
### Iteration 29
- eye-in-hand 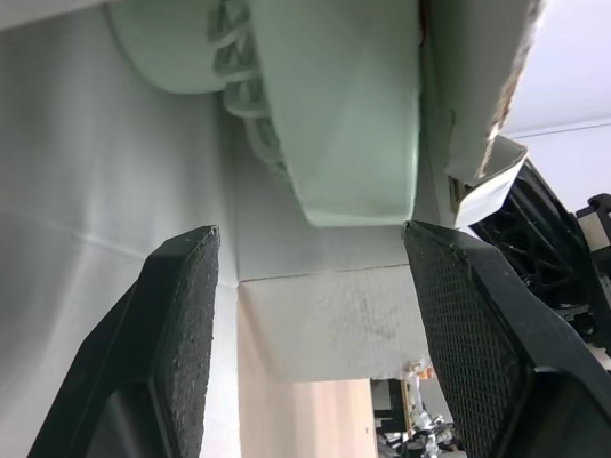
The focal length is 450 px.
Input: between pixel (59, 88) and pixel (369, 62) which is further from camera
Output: pixel (59, 88)
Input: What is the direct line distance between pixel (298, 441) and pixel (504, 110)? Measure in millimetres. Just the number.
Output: 276
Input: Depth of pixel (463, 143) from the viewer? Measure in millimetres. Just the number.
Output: 74
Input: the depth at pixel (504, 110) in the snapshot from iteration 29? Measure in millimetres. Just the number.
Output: 64
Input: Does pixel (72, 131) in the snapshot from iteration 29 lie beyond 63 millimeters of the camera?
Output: yes

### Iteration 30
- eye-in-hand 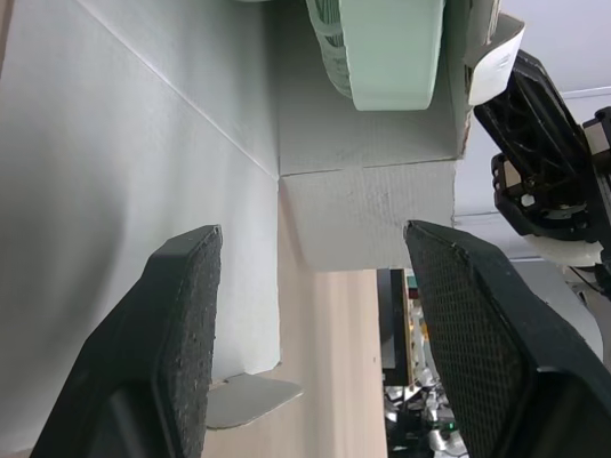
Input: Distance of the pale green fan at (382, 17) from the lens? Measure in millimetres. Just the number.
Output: 113
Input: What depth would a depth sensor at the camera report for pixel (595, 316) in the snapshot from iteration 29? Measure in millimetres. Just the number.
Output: 181
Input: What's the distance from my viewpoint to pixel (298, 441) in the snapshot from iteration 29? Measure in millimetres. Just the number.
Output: 291
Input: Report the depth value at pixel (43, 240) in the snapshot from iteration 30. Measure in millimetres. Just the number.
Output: 85
